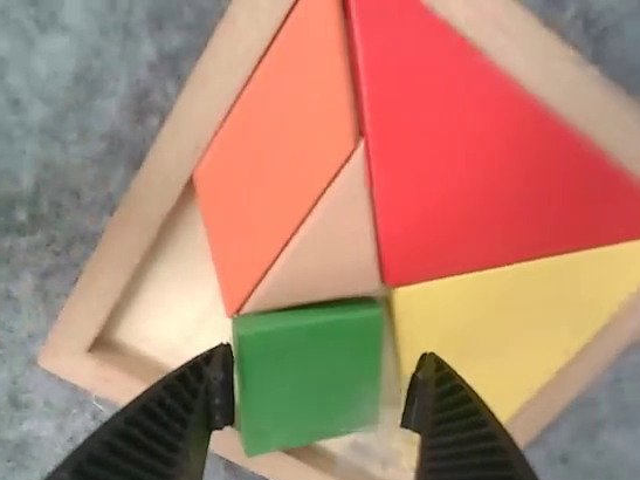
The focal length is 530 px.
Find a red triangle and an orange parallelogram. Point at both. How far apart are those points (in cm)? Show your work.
Red triangle: at (481, 153), depth ≈ 11.4 cm
Orange parallelogram: at (282, 153), depth ≈ 11.3 cm
Difference in the image plane ≈ 4.3 cm
Depth difference = 11.4 − 11.3 = 0.1 cm
Straight-line distance = √(difference in the image plane² + depth difference²) = √(4.3² + 0.1²) = 4.3 cm
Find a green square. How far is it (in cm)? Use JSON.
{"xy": [308, 392], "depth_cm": 13.1}
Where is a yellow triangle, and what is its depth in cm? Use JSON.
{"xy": [516, 317], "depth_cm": 12.9}
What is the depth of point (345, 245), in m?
0.121
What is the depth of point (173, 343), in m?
0.139
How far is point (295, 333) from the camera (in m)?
0.125
